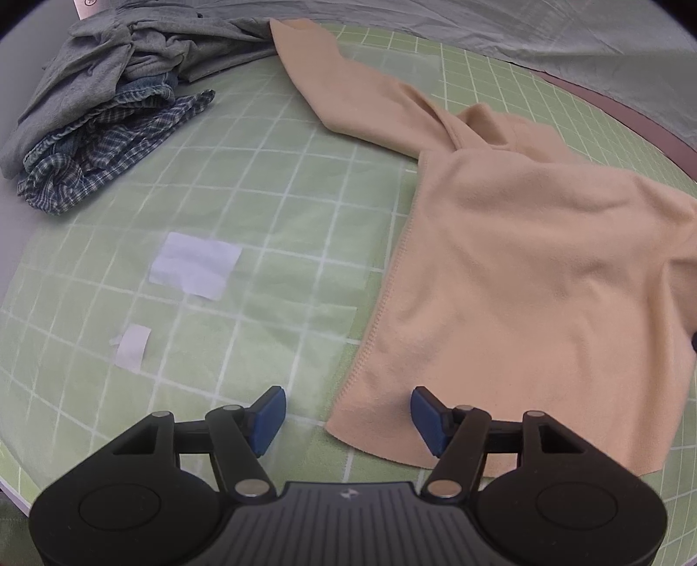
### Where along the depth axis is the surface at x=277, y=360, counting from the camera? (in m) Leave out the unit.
0.17

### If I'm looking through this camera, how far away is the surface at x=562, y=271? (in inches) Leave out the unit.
7

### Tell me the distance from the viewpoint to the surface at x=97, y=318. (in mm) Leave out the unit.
171

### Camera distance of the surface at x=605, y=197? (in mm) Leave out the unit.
179

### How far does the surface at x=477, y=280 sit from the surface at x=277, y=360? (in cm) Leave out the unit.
12

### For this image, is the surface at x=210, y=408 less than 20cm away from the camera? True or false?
True.

